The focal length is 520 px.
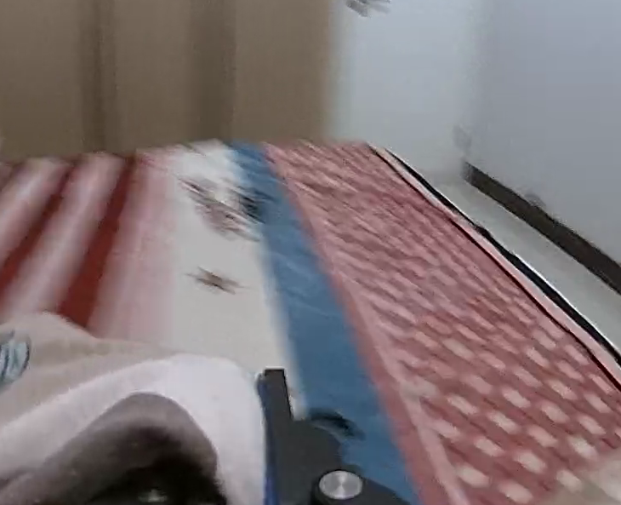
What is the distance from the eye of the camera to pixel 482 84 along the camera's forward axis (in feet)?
8.93

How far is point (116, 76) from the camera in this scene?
1784mm

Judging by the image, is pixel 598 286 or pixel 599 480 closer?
pixel 599 480

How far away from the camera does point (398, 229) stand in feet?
2.82

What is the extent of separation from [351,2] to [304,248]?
208.8cm

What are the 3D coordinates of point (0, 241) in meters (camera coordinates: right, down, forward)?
(-0.508, -0.018, 0.750)

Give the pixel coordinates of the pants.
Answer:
[94,408]

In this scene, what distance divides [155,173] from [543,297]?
0.80 metres

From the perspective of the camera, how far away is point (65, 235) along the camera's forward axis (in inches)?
30.78

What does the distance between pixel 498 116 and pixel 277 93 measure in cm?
132.2

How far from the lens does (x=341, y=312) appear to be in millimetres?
623

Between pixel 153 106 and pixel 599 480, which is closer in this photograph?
pixel 599 480

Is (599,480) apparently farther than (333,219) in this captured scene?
No

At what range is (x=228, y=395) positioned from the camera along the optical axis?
0.09 m

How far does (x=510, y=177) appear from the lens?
2.59m

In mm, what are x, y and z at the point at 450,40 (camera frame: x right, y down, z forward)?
(796, -1152, 2636)

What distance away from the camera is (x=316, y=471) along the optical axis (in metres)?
0.08

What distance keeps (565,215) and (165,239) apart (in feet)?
6.49
